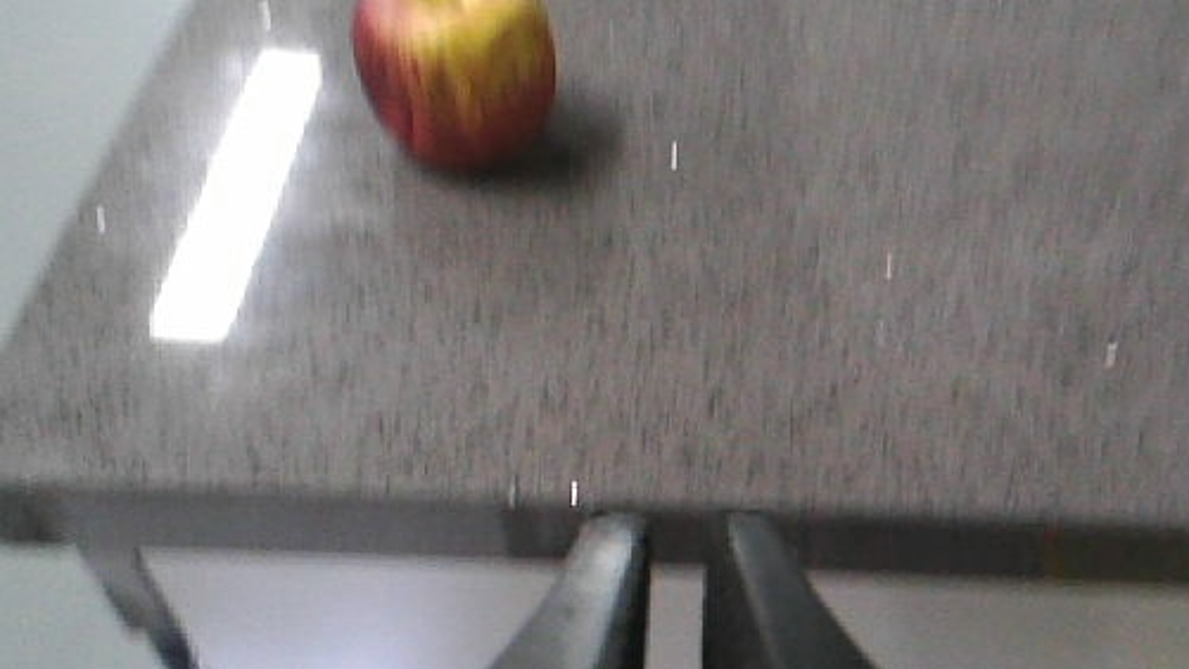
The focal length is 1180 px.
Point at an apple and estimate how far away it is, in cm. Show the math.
Pixel: (454, 51)
Edges: (363, 83), (552, 36)
Size in pixels = sqrt((552 - 363)^2 + (83 - 36)^2) = 195 px
Physical size ≈ 6.9 cm
Depth = focal length * physical size / size in pixels = 1180 * 6.9 / 195 = 41.8 cm
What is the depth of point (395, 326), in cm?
38.0
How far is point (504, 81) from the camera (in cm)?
41.5
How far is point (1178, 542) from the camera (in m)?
0.361
